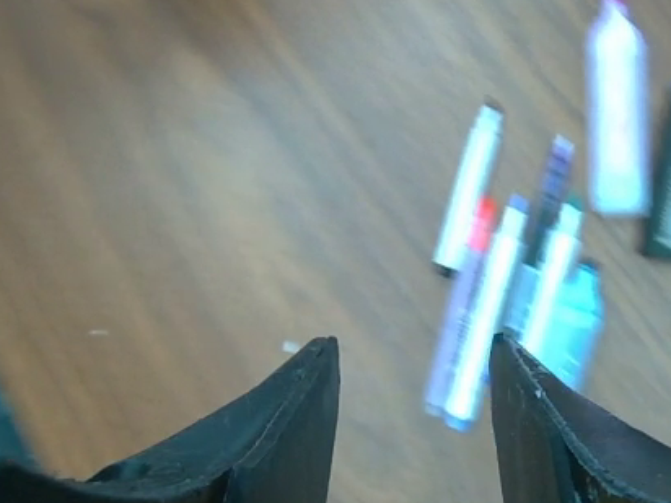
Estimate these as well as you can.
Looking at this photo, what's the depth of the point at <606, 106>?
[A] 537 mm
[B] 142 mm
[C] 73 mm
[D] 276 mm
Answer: [D]
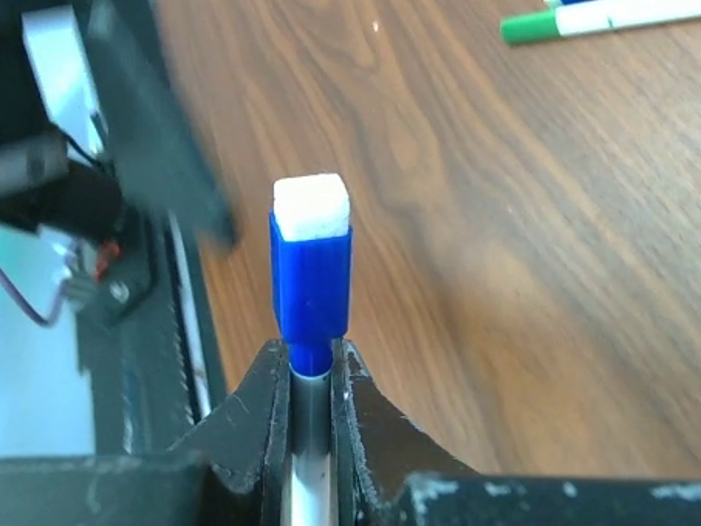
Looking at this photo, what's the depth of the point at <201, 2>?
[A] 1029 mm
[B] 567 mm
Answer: [B]
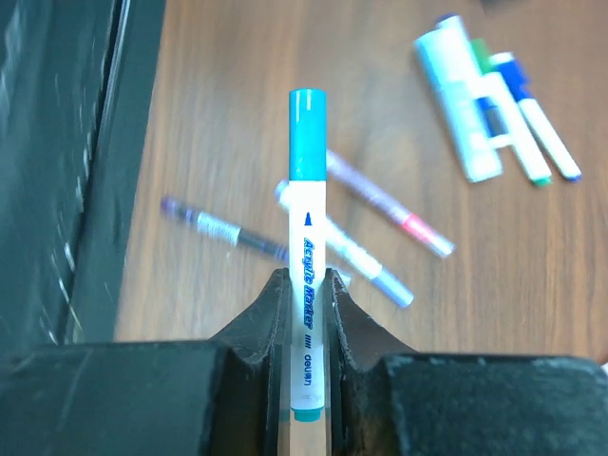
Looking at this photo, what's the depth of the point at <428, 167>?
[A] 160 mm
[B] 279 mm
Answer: [B]
